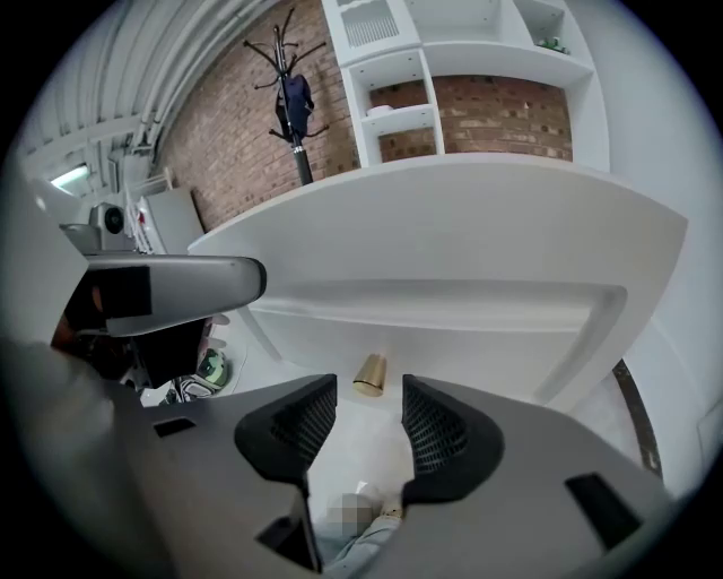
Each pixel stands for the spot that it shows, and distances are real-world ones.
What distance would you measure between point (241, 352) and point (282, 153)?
1410 mm

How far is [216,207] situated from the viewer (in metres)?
1.336

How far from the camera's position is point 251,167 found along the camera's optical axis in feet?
3.316

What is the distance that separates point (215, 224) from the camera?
1470 mm

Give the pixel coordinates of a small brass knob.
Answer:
[371,376]

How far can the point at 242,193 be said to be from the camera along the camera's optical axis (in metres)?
1.164

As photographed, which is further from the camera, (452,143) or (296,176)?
(296,176)

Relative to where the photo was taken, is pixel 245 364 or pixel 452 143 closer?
pixel 452 143

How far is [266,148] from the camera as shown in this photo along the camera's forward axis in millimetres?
903

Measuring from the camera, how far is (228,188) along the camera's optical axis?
1.168 m

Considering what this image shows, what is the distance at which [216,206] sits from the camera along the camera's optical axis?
132.8 centimetres

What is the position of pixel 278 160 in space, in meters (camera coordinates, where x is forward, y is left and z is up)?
(0.934, 0.597, 0.892)

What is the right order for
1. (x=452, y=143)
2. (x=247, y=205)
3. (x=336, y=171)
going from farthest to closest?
(x=247, y=205), (x=336, y=171), (x=452, y=143)

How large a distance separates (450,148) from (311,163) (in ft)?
2.622

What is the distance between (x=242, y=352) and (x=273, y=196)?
1164mm

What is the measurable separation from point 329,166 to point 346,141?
0.580 ft

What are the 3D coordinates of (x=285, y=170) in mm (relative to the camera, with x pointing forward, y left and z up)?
(966, 548, 818)

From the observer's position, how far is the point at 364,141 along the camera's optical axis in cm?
51.4

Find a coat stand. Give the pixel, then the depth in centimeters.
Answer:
(303, 167), 62.3 centimeters
